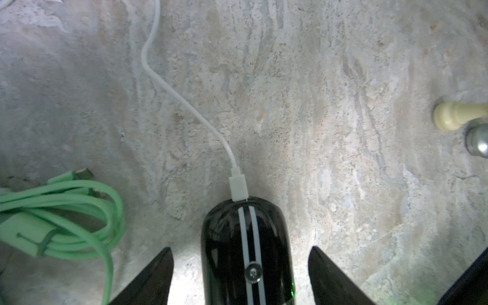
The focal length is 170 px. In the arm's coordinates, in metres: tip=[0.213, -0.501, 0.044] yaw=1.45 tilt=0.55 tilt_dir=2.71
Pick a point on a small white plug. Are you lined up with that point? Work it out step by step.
Small white plug: pixel (239, 193)
Where the gripper would land: (240, 252)
Offset right in the picture ≈ 0.004 m
Offset up in the picture ≈ 0.028 m
Picture right, in the arm's axes = (cos(yaw), sin(yaw)) = (cos(1.45), sin(1.45)) = (0.121, 0.993)
Picture up, in the arm's axes = (-sin(yaw), cos(yaw)) = (-0.993, 0.121)
Move = offset right × picture right + offset up × picture up = 0.004 × (0.121, 0.993) + 0.028 × (-0.993, 0.121) = (-0.027, 0.007) m
New position = tip + move = (0.213, -0.501) + (-0.027, 0.007) = (0.186, -0.494) m
Distance to move = √((-0.027)² + 0.007²) = 0.028 m
Lined up (within 0.02 m)? 0.028 ≥ 0.02, so no
